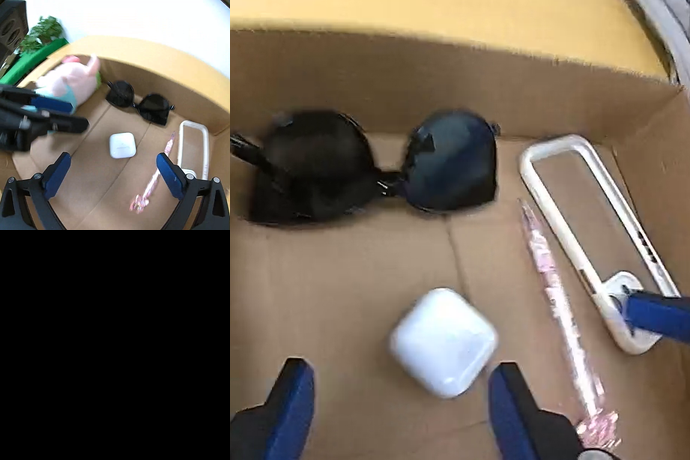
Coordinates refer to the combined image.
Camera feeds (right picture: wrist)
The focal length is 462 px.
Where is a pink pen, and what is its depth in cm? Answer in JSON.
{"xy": [563, 323], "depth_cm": 25.1}
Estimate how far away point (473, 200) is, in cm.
25.4
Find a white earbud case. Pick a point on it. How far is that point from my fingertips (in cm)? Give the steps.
Where the fingertips would meet: pixel (398, 368), depth ≈ 13.1 cm
White earbud case: pixel (443, 341), depth ≈ 21.3 cm
Ahead = object depth − fingertip depth = 21.3 − 13.1 = 8.2 cm
Right of the fingertips ≈ 2.1 cm
Down from the fingertips ≈ 0.9 cm
Total distance = √(ahead² + right² + down²) = √(8.2² + 2.1² + 0.9²) = 8.5 cm
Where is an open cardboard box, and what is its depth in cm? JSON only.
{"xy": [368, 61], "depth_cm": 20.5}
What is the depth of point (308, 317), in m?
0.213
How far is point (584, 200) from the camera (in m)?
0.299
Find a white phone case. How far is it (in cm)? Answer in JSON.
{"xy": [597, 229], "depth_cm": 29.4}
